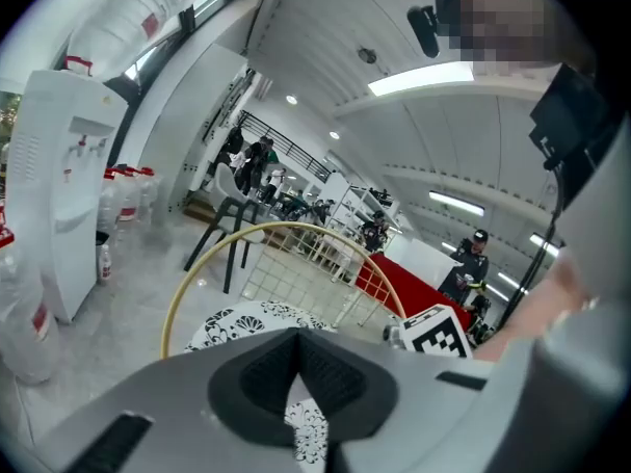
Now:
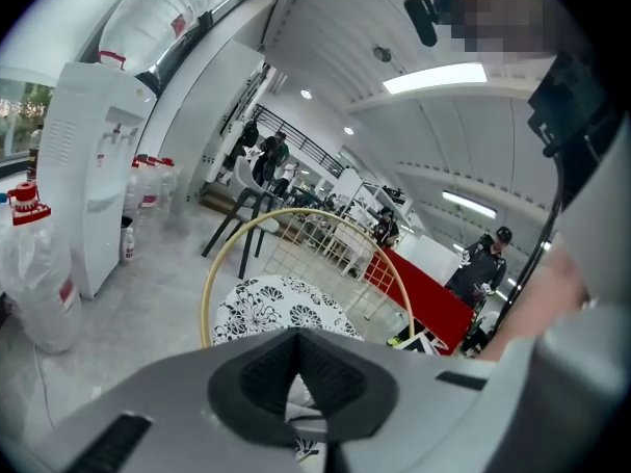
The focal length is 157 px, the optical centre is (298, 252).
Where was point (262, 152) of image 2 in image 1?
[248, 158]
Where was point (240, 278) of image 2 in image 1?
[225, 292]
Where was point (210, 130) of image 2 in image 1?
[191, 137]
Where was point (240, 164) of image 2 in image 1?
[221, 173]
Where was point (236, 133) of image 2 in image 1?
[220, 140]
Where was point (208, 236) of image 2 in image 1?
[190, 249]
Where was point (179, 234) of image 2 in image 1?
[161, 247]
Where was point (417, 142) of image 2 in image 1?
[403, 144]
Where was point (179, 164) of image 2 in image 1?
[159, 174]
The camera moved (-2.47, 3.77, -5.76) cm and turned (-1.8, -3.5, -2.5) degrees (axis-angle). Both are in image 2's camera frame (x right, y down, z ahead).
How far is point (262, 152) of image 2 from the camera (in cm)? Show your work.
Match in image 1: (248, 158)
Lens distortion: too large to triangulate
Estimated depth ≈ 312.8 cm
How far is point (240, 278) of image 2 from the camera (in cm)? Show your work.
Match in image 1: (225, 292)
Lens distortion: small
With the camera's turn undone = (225, 292) rotated by (1.8, 3.5, 2.5) degrees = (235, 283)
Disparity in x = 235 - 240 = -5 px, too small to triangulate
Estimated depth ≈ 117.0 cm
